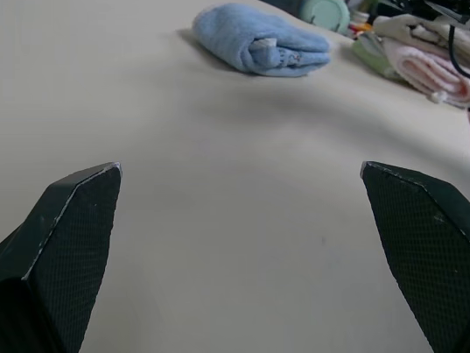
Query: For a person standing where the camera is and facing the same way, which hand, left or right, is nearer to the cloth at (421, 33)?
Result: Right
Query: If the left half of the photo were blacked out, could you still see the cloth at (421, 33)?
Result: Yes
